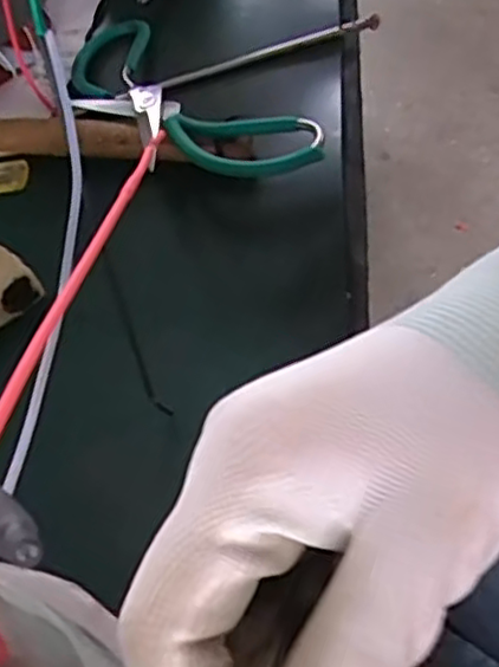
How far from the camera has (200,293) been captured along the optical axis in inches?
17.46

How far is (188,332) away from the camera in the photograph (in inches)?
16.92

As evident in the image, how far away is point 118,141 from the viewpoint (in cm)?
48.0

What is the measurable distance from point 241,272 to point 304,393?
0.27 m

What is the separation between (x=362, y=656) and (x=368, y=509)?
2.8 centimetres

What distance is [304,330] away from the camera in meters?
0.41

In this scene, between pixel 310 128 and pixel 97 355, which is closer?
pixel 97 355

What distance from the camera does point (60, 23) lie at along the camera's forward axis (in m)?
0.59

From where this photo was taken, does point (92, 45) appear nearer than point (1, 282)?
No

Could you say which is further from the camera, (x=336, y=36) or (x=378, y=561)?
(x=336, y=36)

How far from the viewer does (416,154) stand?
1.61 m

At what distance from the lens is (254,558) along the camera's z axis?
16.9 cm

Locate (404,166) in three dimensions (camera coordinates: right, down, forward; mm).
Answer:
(333, -358, 1605)

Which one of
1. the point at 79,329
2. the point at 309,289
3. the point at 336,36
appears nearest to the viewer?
the point at 79,329

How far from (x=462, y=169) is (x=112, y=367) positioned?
1.36 meters

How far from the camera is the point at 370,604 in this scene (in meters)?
0.16

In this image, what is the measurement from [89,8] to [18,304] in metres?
0.29

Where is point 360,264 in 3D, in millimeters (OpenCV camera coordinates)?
(63, -39, 429)

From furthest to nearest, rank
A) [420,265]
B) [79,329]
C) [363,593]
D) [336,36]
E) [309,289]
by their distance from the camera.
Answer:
1. [420,265]
2. [336,36]
3. [309,289]
4. [79,329]
5. [363,593]

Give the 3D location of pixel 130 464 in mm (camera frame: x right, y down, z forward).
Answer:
(-57, 63, 390)

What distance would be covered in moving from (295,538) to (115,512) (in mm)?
232

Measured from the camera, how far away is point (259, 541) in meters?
0.17

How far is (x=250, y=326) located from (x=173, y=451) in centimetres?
7.9
